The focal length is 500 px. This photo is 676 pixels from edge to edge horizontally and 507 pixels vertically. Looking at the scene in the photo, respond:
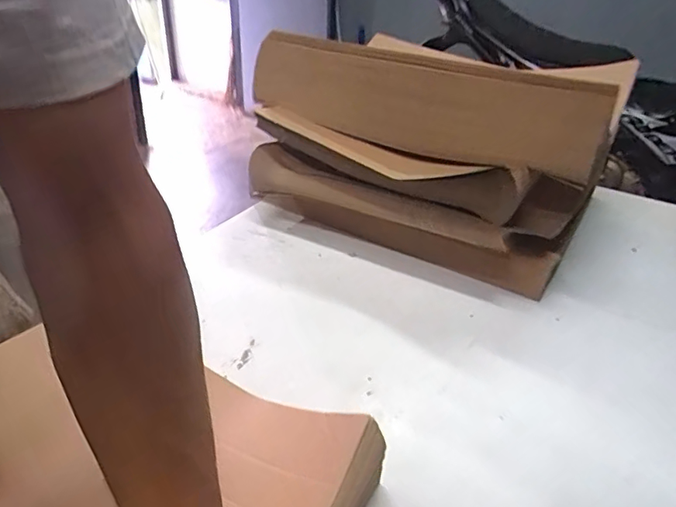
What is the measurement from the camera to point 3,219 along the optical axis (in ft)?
2.736

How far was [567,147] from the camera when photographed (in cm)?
59.6

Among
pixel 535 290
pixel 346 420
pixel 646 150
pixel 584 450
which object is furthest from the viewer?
pixel 646 150

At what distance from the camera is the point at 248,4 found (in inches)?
101.49

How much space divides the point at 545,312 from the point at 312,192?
378mm

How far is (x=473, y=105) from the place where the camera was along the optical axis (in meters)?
0.645

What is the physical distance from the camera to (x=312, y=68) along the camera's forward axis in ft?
2.510

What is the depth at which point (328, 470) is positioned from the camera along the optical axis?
1.302 feet

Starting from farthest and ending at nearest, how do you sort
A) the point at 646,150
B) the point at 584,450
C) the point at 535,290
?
the point at 646,150, the point at 535,290, the point at 584,450

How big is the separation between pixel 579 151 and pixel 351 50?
0.352 metres

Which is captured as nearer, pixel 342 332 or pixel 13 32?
pixel 13 32

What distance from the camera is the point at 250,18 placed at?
8.552ft

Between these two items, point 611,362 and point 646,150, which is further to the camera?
point 646,150

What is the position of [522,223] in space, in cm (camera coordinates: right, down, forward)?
(24.9, -4.0, 67.0)

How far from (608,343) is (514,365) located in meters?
0.136

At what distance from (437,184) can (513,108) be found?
13.4 centimetres

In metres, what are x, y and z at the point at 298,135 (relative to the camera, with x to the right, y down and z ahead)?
(-0.057, -0.174, 0.736)

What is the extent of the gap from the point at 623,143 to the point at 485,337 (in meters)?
1.345

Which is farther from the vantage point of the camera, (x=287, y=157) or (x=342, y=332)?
(x=287, y=157)

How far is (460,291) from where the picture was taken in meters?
0.713

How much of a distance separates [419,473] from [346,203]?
0.390 metres

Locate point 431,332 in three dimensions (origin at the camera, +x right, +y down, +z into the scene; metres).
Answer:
(0.123, 0.104, 0.655)

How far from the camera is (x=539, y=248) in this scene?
669 millimetres
